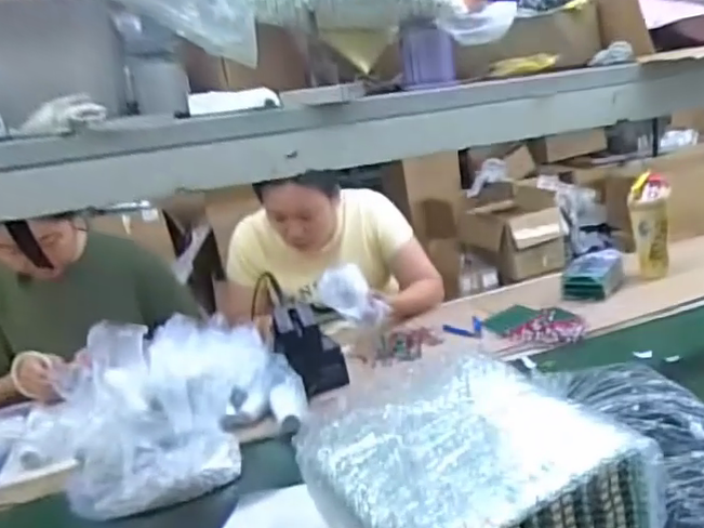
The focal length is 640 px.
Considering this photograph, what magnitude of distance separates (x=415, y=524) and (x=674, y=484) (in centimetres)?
28.4

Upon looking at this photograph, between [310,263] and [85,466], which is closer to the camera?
[85,466]

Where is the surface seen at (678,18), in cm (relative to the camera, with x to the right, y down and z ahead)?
(36.9, -27.4, 71.4)

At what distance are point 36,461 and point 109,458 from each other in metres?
0.160

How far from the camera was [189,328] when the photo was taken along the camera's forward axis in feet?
3.738

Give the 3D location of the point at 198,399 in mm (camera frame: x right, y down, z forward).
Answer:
(-237, 223, 1073)

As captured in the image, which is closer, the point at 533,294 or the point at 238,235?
the point at 533,294

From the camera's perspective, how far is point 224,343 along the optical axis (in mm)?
1145

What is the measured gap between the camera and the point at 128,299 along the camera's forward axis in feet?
5.041

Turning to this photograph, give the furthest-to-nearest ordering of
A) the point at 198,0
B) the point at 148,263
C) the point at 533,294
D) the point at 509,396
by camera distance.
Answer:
1. the point at 148,263
2. the point at 533,294
3. the point at 198,0
4. the point at 509,396

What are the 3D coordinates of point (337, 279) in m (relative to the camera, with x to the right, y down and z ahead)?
(-0.020, 0.038, 1.344)

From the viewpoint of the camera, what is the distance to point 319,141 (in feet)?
2.044

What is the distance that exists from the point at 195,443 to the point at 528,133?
67.4cm

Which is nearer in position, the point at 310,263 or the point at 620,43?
the point at 620,43

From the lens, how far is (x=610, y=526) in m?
0.304

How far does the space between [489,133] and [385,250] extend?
2.979 ft

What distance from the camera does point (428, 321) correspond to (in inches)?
55.13

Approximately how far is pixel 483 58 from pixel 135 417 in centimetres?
74.8

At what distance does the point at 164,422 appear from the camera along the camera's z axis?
106.7 centimetres

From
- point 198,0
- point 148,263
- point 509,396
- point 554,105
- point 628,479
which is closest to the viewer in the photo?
point 628,479

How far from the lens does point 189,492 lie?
3.098 ft

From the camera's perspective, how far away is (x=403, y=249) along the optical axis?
157.1 centimetres

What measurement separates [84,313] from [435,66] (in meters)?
1.082
